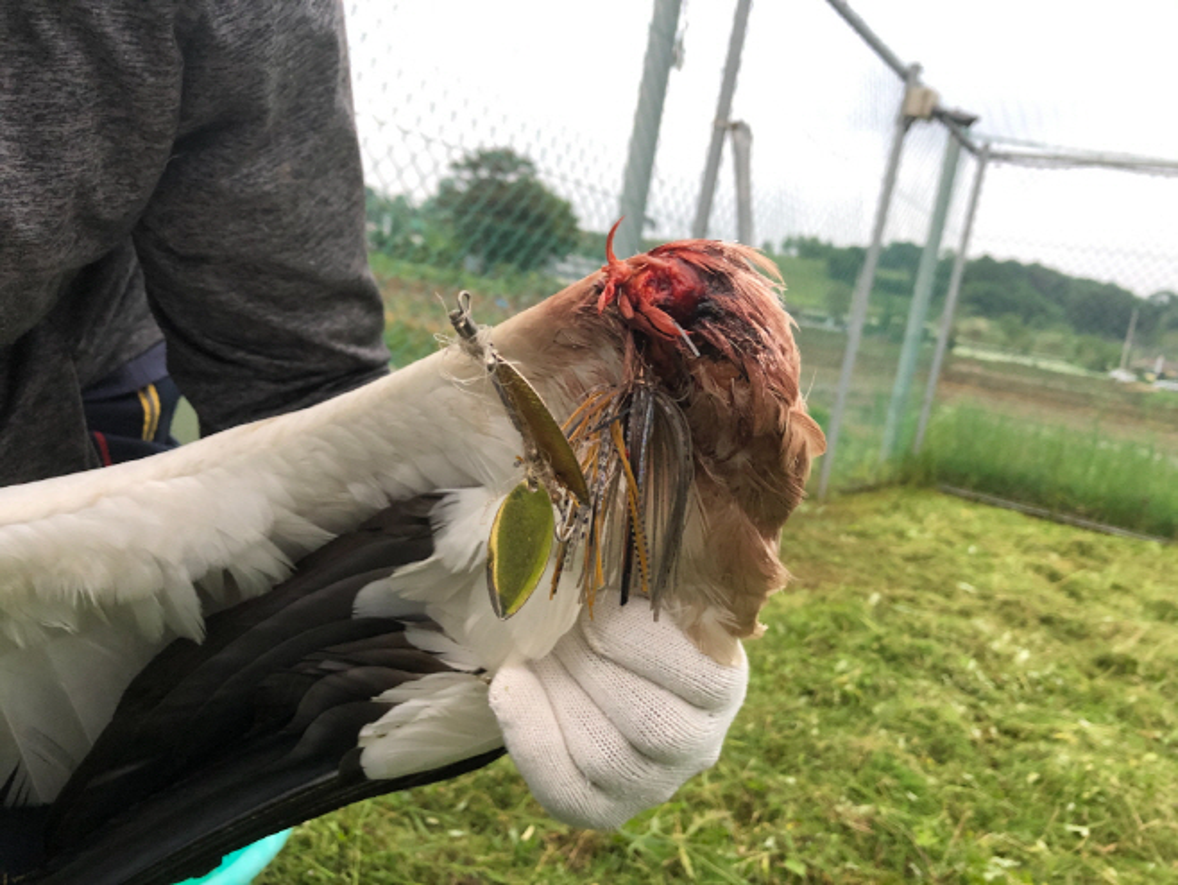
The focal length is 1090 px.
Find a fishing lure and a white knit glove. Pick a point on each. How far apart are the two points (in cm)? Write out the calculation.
Fishing lure: at (586, 486), depth ≈ 34.4 cm
White knit glove: at (616, 715), depth ≈ 37.1 cm
Difference in the image plane ≈ 7.9 cm
Depth difference = 37.1 − 34.4 = 2.7 cm
Total distance = √(difference in the image plane² + depth difference²) = √(7.9² + 2.7²) = 8.3 cm
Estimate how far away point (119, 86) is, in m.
0.381
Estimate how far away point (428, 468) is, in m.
0.374
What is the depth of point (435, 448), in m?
0.369
